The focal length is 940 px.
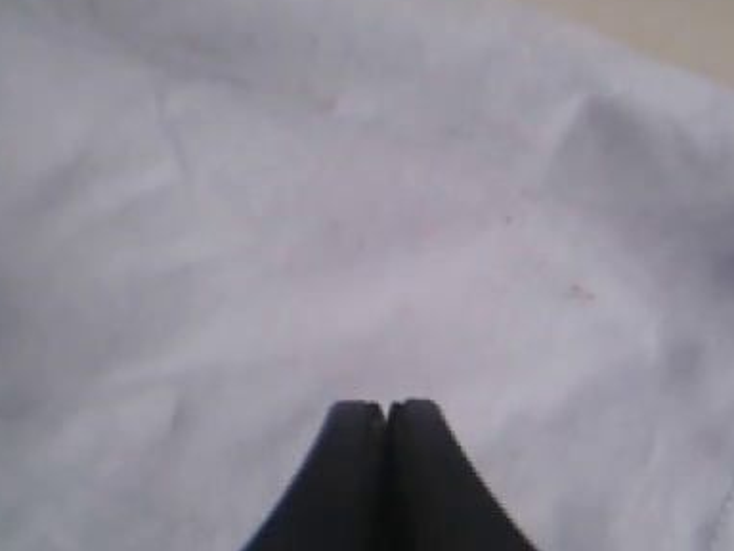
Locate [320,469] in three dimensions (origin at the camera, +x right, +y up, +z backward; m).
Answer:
(-0.005, -0.020, -0.098)

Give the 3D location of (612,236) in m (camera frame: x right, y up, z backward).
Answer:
(0.046, 0.007, -0.176)

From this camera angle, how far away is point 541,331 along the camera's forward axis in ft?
0.571

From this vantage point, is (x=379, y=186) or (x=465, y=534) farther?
(x=379, y=186)

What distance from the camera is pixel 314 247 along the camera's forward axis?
0.551 ft

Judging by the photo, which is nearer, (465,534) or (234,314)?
(465,534)

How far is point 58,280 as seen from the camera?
16.1 centimetres

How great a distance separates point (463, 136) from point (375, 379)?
0.154 ft

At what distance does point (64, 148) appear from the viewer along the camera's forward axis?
0.162 m

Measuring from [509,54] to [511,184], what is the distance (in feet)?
0.080

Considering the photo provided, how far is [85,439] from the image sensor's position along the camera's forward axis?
0.162 metres

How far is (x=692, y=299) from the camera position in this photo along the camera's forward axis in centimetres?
17.9

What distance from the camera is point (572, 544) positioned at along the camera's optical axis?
0.573ft

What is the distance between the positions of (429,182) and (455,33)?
2.8cm

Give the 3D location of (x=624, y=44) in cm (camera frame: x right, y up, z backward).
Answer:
(4.9, 4.4, -17.7)

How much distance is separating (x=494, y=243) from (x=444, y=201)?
0.012 metres

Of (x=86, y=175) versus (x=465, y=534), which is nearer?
(x=465, y=534)

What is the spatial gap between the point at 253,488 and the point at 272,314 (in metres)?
0.030

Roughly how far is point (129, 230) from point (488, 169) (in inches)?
2.57

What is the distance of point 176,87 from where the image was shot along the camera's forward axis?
16.4cm

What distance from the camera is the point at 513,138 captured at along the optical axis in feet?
0.570
